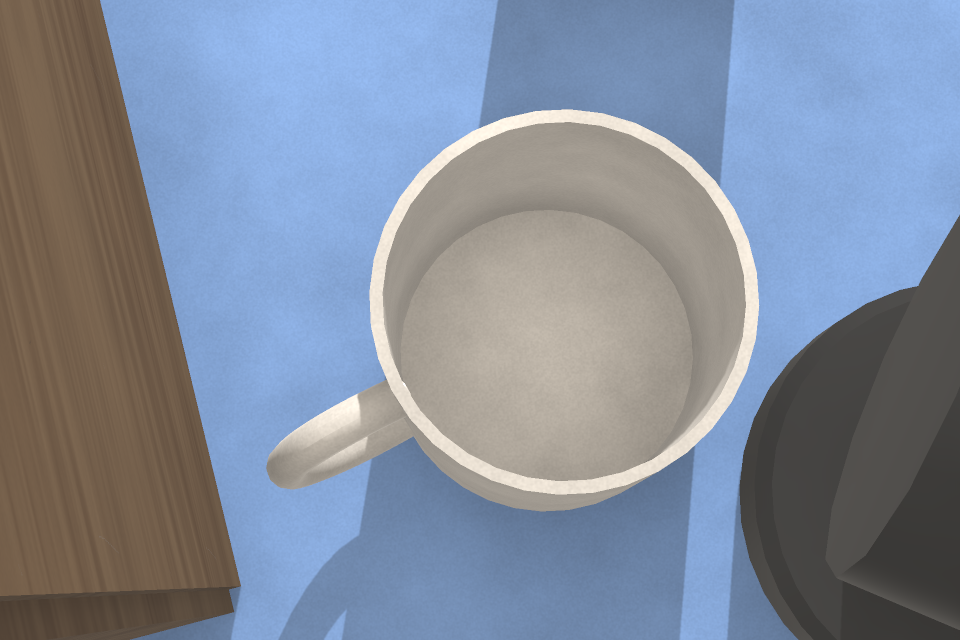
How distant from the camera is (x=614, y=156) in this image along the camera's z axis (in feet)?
1.43

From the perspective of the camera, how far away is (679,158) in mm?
411

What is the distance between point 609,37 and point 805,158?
67 millimetres

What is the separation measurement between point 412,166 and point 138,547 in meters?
0.19

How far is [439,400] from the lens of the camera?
50.3cm

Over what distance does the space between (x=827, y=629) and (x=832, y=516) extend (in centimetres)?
9.3

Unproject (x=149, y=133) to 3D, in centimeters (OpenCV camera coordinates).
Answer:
(-9.6, -5.4, 51.8)

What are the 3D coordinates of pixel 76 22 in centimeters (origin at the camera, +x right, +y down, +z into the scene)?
(-10.4, -7.7, 46.3)

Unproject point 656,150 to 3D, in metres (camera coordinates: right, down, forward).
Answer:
(0.041, -0.039, 0.414)

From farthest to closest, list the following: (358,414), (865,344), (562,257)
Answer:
1. (562,257)
2. (865,344)
3. (358,414)

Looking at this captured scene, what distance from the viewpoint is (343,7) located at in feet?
1.72

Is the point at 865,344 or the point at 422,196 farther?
the point at 865,344

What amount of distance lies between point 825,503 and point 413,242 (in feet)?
0.42

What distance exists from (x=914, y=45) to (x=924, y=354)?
19.2cm

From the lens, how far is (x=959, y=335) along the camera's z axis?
33.0cm

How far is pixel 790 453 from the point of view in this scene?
0.47 meters

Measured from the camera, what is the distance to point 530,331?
0.51m

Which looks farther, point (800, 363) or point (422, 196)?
point (800, 363)

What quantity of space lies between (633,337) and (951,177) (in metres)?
0.10

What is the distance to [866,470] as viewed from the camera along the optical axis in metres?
0.36

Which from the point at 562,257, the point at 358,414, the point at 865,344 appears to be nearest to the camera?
the point at 358,414

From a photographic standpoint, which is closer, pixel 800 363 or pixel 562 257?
pixel 800 363

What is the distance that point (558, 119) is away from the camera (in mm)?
413
